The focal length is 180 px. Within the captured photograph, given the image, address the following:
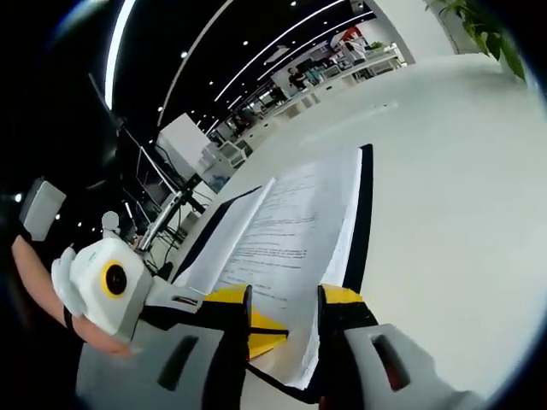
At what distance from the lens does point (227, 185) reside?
74.7 centimetres

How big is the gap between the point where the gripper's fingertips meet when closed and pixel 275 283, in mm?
42

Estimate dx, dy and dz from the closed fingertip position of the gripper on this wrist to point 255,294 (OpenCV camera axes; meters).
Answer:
(-0.029, 0.026, 0.044)

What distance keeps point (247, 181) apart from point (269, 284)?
17.11 inches

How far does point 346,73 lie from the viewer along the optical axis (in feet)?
5.772

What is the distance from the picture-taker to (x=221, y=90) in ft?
14.488

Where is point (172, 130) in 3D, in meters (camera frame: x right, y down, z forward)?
(-2.808, -2.045, 3.748)

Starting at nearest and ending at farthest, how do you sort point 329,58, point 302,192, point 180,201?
1. point 302,192
2. point 180,201
3. point 329,58

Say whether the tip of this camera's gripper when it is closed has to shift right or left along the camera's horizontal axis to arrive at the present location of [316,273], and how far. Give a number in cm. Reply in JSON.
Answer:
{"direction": "right", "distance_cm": 2.7}

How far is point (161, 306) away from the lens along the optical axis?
11.2cm

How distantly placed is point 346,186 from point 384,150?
85 millimetres

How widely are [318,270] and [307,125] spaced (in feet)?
1.933

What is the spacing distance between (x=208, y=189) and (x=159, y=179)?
152.0 centimetres

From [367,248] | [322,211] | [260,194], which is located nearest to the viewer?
[367,248]

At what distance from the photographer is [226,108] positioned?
4800mm

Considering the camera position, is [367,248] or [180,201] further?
[180,201]

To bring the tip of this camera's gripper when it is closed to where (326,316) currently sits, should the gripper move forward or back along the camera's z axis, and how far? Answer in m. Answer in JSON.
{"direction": "back", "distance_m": 0.049}

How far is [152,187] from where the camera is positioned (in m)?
0.669

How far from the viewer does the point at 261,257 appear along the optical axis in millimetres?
209

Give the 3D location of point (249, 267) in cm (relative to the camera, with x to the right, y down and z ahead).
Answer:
(-3.7, 7.1, 20.9)

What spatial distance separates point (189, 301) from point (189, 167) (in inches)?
177.60

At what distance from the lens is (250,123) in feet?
14.921

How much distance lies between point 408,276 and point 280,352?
109mm

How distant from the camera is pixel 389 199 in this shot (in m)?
0.157

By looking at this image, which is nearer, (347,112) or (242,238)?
(242,238)

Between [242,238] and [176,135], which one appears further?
[176,135]

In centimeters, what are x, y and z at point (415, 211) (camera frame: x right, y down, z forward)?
(11.9, 0.2, 12.6)
